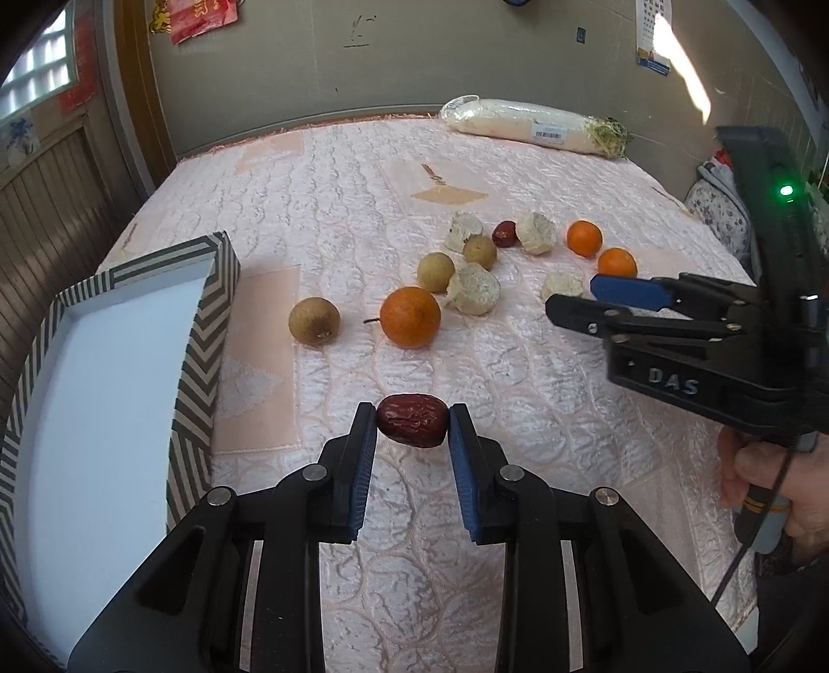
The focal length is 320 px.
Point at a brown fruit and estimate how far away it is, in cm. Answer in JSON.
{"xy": [415, 419], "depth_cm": 11.3}
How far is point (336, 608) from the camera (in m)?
0.094
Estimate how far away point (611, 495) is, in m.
0.062
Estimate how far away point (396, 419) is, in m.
0.114
